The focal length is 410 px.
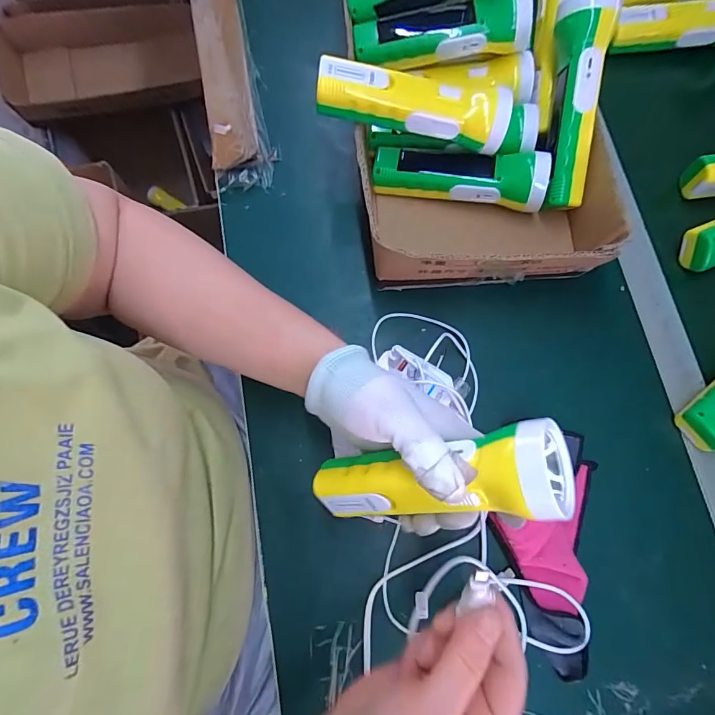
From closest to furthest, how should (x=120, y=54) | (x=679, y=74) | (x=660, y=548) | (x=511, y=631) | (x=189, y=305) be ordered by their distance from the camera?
(x=511, y=631)
(x=189, y=305)
(x=660, y=548)
(x=679, y=74)
(x=120, y=54)

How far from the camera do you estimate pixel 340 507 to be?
11.45 inches

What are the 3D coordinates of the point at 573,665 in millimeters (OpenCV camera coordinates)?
(172, 246, 306)

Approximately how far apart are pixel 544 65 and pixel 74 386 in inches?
19.17

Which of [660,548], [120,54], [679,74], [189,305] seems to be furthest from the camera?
[120,54]

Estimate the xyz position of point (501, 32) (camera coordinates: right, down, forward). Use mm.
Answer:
(142, -315, 413)

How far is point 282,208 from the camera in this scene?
1.479ft

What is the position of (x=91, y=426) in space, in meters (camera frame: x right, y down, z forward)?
(-0.133, 0.036, 0.214)

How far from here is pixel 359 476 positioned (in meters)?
0.270

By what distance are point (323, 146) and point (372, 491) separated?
0.384 meters

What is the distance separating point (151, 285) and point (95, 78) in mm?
1124

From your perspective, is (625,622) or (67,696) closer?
(67,696)

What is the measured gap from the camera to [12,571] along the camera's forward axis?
0.600 feet

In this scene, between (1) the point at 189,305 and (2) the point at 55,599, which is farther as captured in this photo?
(1) the point at 189,305

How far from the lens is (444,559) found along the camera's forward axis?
13.28 inches

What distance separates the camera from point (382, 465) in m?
0.264

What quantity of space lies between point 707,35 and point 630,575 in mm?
626

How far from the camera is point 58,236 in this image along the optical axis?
249 millimetres

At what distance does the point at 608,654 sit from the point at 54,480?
0.414m

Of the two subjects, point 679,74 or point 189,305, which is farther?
point 679,74

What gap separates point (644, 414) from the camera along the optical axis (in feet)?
1.252

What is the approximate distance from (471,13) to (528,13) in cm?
5.4

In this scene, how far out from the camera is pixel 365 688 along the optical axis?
0.240 metres
